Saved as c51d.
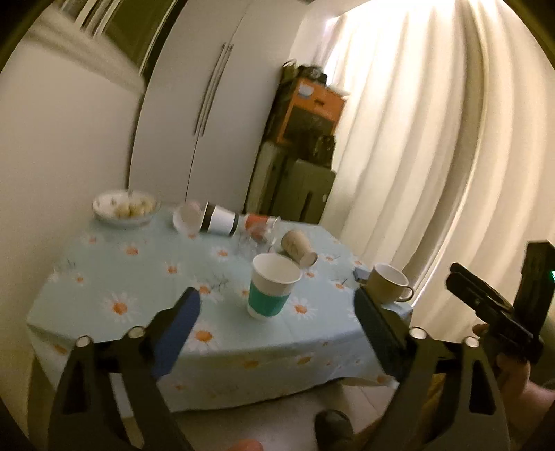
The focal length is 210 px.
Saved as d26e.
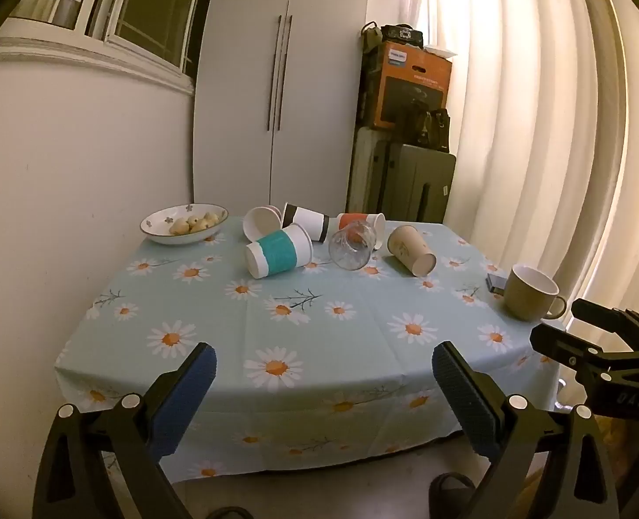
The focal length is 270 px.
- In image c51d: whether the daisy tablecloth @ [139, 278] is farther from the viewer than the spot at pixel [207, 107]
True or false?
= false
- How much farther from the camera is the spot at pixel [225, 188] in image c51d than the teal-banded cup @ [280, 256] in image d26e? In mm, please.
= 1302
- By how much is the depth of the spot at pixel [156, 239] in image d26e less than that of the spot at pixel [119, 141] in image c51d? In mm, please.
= 543
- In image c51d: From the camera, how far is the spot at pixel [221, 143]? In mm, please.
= 1516
